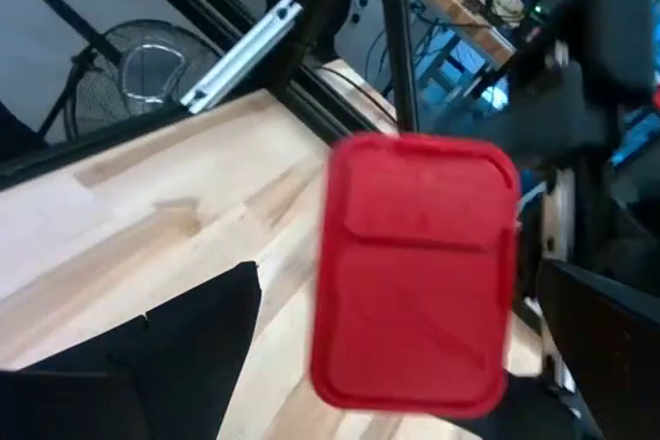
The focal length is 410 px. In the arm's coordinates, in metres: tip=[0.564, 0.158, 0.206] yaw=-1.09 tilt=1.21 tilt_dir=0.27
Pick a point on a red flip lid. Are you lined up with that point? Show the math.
Red flip lid: at (418, 264)
Going straight down, the gripper lands at: (409, 284)
Error right in the image ≈ -0.006 m, ignoring height (the point only appears right of the landing spot because of the viewpoint)
Error up in the image ≈ -0.003 m
Image right, in the arm's axes = (cos(yaw), sin(yaw)) = (cos(-1.09), sin(-1.09)) = (0.462, -0.887)
Image up, in the arm's axes = (-sin(yaw), cos(yaw)) = (0.887, 0.462)
Move = error right * image right + error up * image up = -0.006 * (0.462, -0.887) + (-0.003) * (0.887, 0.462) = (-0.005, 0.004) m
New position = tip + move = (0.564, 0.158) + (-0.005, 0.004) = (0.559, 0.162) m
Length of the move = sqrt((-0.005)^2 + 0.004^2) = 0.006 m
Lined up (within 0.02 m)? 0.006 < 0.02, so yes
